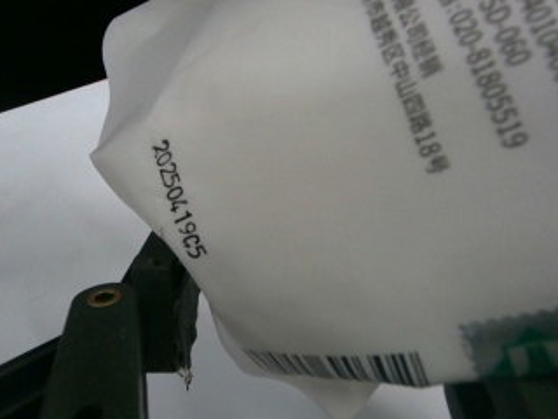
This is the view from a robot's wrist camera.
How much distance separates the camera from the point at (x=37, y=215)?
approx. 20.9 cm

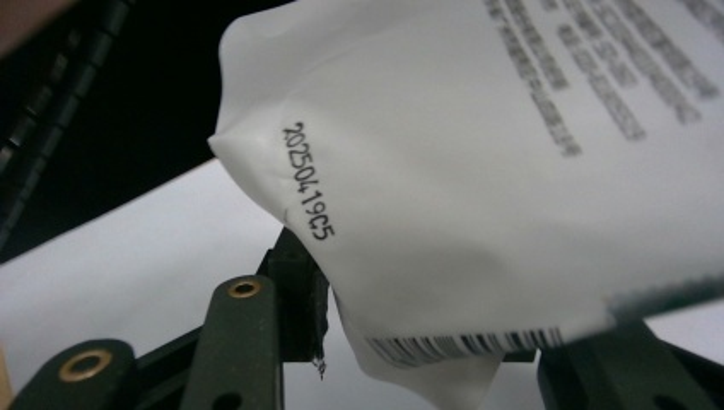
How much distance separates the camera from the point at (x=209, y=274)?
approx. 24.0 cm

